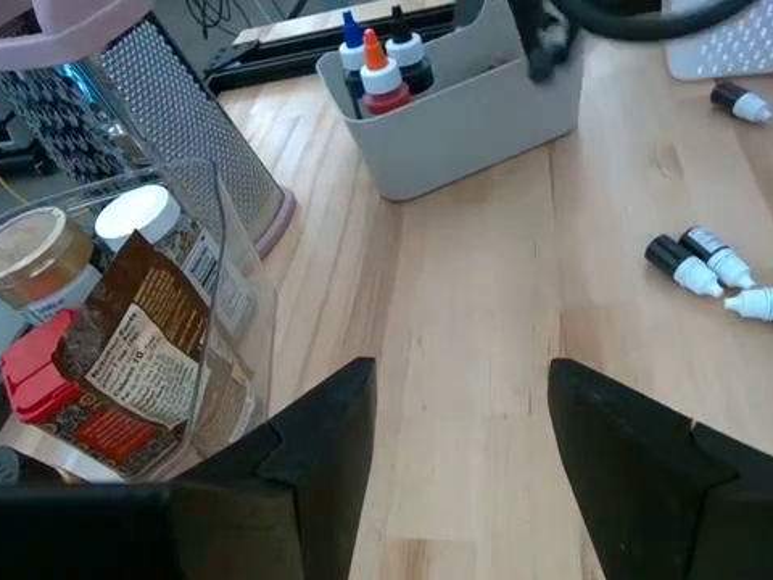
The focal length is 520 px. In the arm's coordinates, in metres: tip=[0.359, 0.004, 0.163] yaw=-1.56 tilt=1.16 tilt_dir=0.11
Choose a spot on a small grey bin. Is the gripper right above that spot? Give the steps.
Small grey bin: pixel (487, 115)
Where the gripper would land: below the picture
Gap right in the picture ~ 0.021 m
Gap up in the picture ~ 0.299 m
Picture right, in the arm's axes = (cos(yaw), sin(yaw)) = (cos(-1.56), sin(-1.56)) = (0.011, -1.000)
Picture up, in the arm's axes = (-sin(yaw), cos(yaw)) = (1.000, 0.011)
Move = gap right * picture right + gap up * picture up = 0.021 * (0.011, -1.000) + 0.299 * (1.000, 0.011) = (0.299, -0.018) m
New position = tip + move = (0.359, 0.004) + (0.299, -0.018) = (0.658, -0.014) m
Distance to move = sqrt(0.299**2 + (-0.018)**2) = 0.300 m
Lined up (within 0.02 m)? 0.300 >= 0.02, so no
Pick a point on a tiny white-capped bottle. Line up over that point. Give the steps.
Tiny white-capped bottle: pixel (698, 240)
Where the gripper would land: below the picture
Gap right in the picture ~ 0.126 m
Gap up in the picture ~ 0.172 m
Picture right, in the arm's axes = (cos(yaw), sin(yaw)) = (cos(-1.56), sin(-1.56)) = (0.011, -1.000)
Picture up, in the arm's axes = (-sin(yaw), cos(yaw)) = (1.000, 0.011)
Move = gap right * picture right + gap up * picture up = 0.126 * (0.011, -1.000) + 0.172 * (1.000, 0.011) = (0.173, -0.124) m
New position = tip + move = (0.359, 0.004) + (0.173, -0.124) = (0.532, -0.120) m
Distance to move = sqrt(0.173**2 + (-0.124)**2) = 0.213 m
Already lined up (within 0.02 m)? 0.213 >= 0.02, so no
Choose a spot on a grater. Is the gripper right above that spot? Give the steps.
Grater: pixel (115, 103)
Where the gripper would land: below the picture
Gap right in the picture ~ -0.199 m
Gap up in the picture ~ 0.240 m
Picture right, in the arm's axes = (cos(yaw), sin(yaw)) = (cos(-1.56), sin(-1.56)) = (0.011, -1.000)
Picture up, in the arm's axes = (-sin(yaw), cos(yaw)) = (1.000, 0.011)
Move = gap right * picture right + gap up * picture up = -0.199 * (0.011, -1.000) + 0.240 * (1.000, 0.011) = (0.238, 0.202) m
New position = tip + move = (0.359, 0.004) + (0.238, 0.202) = (0.597, 0.206) m
Distance to move = sqrt(0.238**2 + 0.202**2) = 0.312 m
Lined up (within 0.02 m)? 0.312 >= 0.02, so no
